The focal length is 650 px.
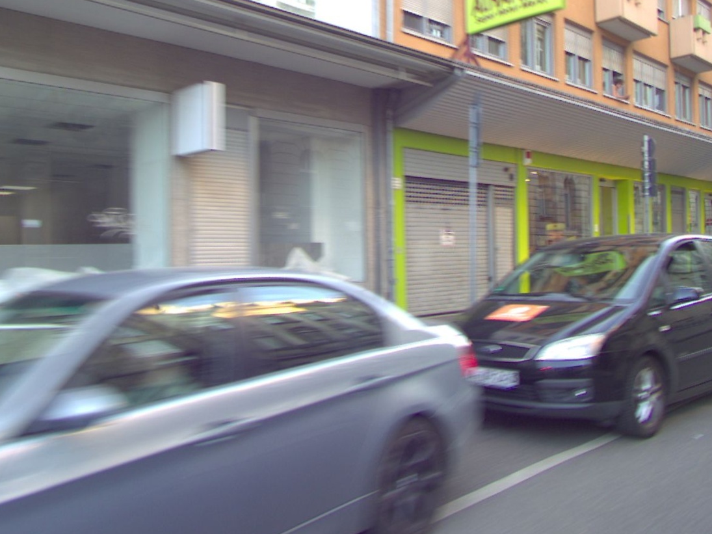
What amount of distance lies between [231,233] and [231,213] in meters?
0.26

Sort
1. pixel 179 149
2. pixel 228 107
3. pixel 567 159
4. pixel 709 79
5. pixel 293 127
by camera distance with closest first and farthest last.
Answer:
pixel 179 149
pixel 228 107
pixel 293 127
pixel 567 159
pixel 709 79

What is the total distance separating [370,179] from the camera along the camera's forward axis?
10840 mm

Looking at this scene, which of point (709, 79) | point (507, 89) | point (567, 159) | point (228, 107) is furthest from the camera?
point (709, 79)

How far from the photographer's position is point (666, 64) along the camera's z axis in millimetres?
20292

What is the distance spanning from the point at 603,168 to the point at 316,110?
9909 millimetres

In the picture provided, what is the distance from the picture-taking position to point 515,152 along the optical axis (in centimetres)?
1406

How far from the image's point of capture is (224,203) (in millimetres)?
8715

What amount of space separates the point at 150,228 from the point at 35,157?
6303 millimetres

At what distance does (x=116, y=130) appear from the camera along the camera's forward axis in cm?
1015

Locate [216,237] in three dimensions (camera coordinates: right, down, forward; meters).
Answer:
(-1.91, -0.39, 8.65)

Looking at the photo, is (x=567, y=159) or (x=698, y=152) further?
(x=698, y=152)

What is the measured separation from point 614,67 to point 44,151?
14407 mm

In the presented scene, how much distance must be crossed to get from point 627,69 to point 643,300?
1469 cm

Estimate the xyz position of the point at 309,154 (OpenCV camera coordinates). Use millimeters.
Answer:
(-842, -1903, 11208)

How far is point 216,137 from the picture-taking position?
7547 millimetres

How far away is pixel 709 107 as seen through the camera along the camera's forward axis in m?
22.9

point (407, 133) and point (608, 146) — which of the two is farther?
point (608, 146)

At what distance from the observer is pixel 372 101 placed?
10.8 meters

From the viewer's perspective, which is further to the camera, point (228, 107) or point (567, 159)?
point (567, 159)

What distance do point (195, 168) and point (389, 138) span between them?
3.81 m

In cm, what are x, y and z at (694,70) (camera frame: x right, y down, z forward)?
(1077, -610, 2172)

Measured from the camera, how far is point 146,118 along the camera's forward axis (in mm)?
8442
